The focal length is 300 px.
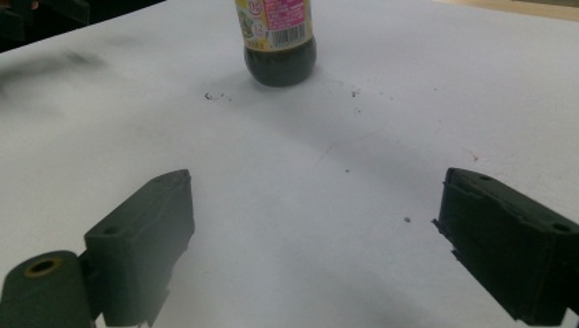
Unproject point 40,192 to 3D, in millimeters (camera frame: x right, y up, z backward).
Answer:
(-175, -20, -207)

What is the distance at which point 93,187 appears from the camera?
0.665 ft

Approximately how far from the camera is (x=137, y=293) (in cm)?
6.3

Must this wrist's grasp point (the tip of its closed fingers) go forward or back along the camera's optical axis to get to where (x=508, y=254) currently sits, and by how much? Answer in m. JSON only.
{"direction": "back", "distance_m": 0.044}

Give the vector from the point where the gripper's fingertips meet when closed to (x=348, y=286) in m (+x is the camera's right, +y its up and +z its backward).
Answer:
(0.018, -0.049, -0.021)

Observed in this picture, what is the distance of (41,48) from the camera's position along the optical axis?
0.431 metres

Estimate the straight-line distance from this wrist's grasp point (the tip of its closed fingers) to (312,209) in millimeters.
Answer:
57

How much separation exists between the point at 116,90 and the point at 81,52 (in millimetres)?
160

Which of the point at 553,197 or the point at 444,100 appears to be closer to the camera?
the point at 553,197

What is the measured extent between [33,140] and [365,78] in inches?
11.54

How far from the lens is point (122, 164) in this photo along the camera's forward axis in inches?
8.51

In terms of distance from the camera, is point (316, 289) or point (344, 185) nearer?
point (316, 289)

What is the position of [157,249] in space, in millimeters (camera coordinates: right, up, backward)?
(-31, -20, -70)

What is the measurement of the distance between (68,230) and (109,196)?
0.029 meters

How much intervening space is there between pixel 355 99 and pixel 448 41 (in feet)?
0.436

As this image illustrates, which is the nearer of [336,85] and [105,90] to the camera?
[336,85]

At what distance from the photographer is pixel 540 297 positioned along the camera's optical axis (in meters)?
0.063

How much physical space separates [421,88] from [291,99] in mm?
105

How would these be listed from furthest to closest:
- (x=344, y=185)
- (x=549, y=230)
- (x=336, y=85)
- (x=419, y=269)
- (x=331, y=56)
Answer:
(x=331, y=56) > (x=336, y=85) > (x=344, y=185) > (x=419, y=269) > (x=549, y=230)

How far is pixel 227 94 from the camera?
269 mm

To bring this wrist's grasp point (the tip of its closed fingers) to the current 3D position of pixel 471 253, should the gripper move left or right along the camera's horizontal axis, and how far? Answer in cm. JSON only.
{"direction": "right", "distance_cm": 4.1}

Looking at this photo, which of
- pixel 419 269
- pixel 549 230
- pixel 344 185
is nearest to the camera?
pixel 549 230

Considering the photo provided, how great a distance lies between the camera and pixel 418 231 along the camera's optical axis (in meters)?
0.148

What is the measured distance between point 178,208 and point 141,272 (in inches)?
0.80

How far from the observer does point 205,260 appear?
152 millimetres

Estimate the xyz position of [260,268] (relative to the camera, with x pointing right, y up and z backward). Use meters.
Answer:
(-0.014, -0.051, -0.145)

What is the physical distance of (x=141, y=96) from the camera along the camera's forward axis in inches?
11.29
